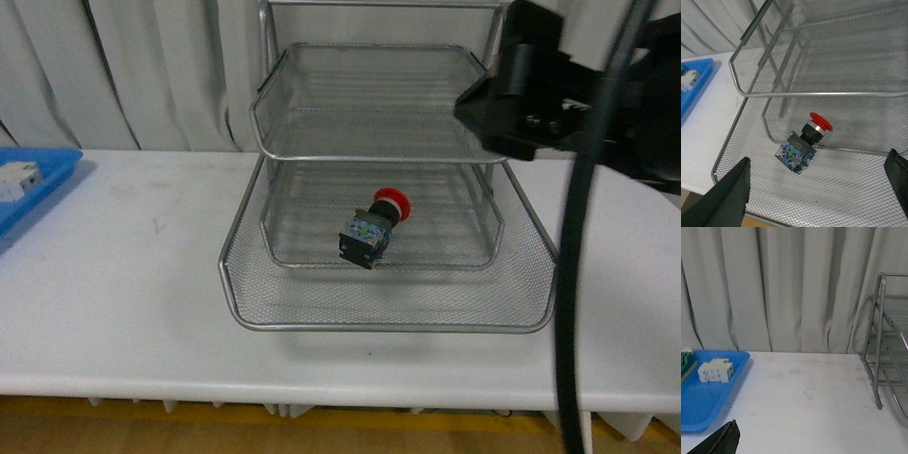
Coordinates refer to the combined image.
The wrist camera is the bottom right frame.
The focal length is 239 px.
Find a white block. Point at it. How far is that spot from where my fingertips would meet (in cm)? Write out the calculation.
Where the fingertips would meet: at (830, 423), depth ≈ 10.2 cm
White block: at (716, 370), depth ≈ 59.3 cm
Forward = object depth - fingertip depth = 59.3 - 10.2 = 49.1 cm
Right of the fingertips ≈ -24.3 cm
Down from the fingertips ≈ -2.8 cm
Straight-line distance = √(forward² + right² + down²) = √(49.1² + (-24.3)² + (-2.8)²) = 54.9 cm
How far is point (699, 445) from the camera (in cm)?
8.1
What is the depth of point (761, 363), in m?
0.701
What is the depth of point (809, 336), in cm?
71.8
